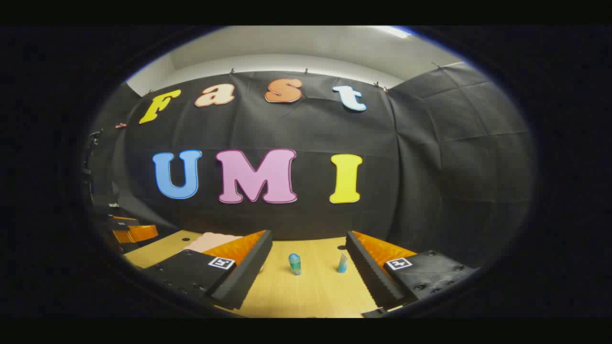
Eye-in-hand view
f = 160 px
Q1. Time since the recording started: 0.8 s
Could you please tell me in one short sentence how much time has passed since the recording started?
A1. 0.8 seconds have passed since the recording started.

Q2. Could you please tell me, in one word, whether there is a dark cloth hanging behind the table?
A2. Yes

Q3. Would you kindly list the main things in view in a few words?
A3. Gripper fingers, table, two small objects, colourful letters, black cloth

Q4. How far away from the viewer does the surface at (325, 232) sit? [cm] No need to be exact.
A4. 75 cm

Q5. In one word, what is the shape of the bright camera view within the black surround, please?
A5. Oval

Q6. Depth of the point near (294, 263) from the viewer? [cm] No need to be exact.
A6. 43 cm

